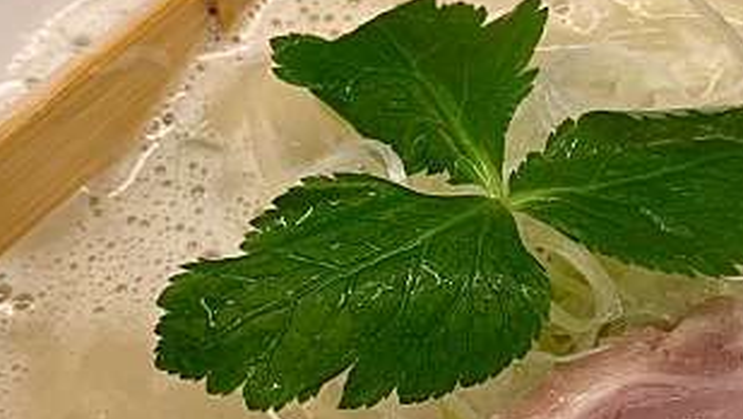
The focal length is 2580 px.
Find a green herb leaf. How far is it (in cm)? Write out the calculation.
Location: (357, 297)
Endpoints: (155, 331), (544, 273)
Apparent size = √((544 − 155)² + (331 − 273)²) = 393 px
Actual size ≈ 4.6 cm
Distance from the camera = focal length × actual size / apparent size = 2580 × 4.6 / 393 = 30.2 cm
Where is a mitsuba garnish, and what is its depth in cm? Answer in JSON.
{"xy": [467, 237], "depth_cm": 30.4}
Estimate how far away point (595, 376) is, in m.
0.314
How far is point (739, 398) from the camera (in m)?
0.317
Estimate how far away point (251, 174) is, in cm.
35.7
